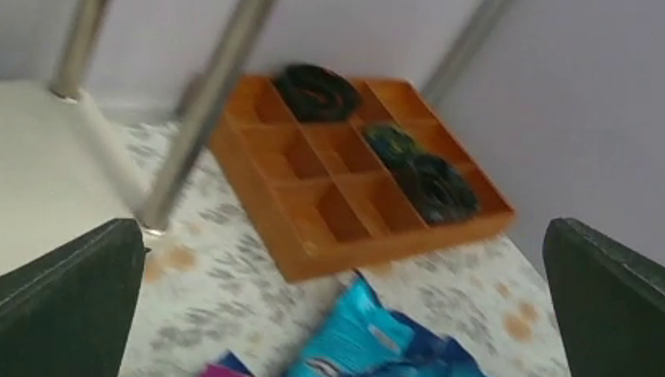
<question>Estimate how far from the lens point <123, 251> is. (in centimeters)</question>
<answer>13.9 cm</answer>
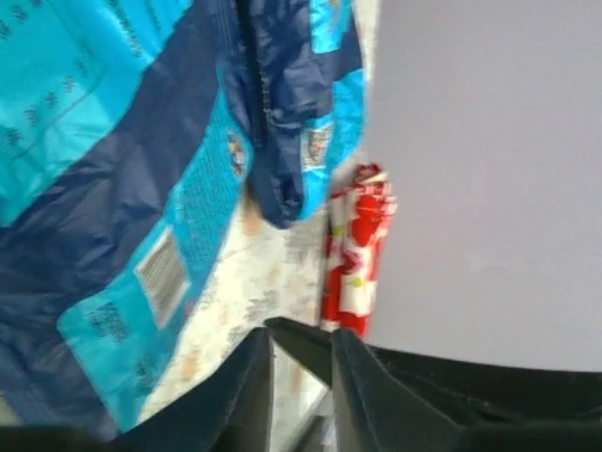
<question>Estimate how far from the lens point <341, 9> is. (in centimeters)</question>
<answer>34.9 cm</answer>
